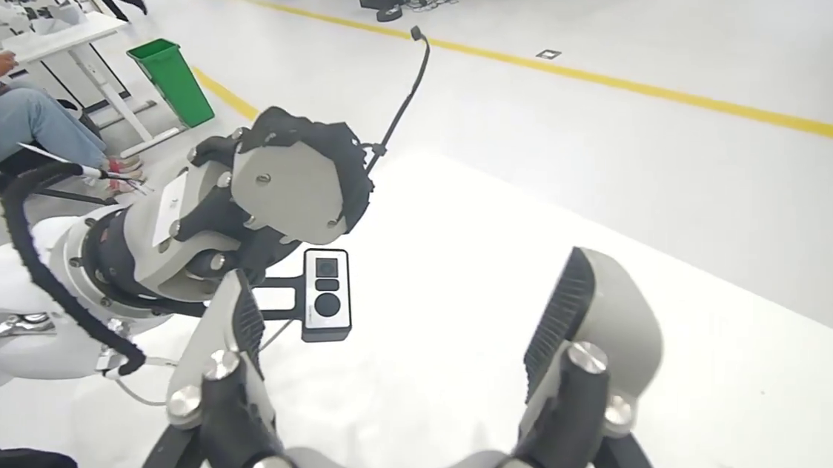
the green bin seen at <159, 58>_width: 22.7 cm.
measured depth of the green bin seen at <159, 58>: 193.2 cm.
